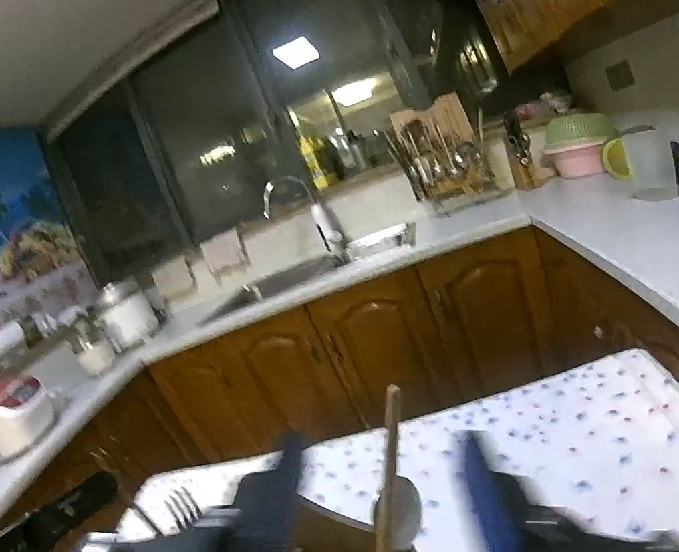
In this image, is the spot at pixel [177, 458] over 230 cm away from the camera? no
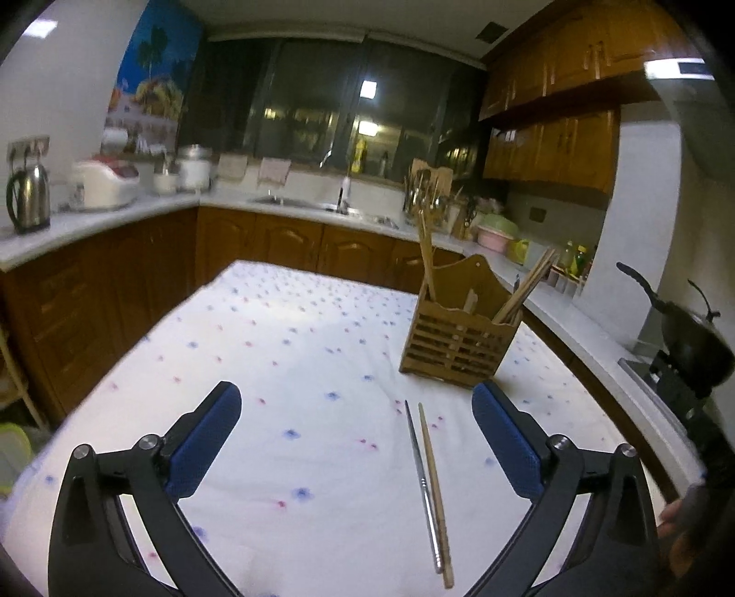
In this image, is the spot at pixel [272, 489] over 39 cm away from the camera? no
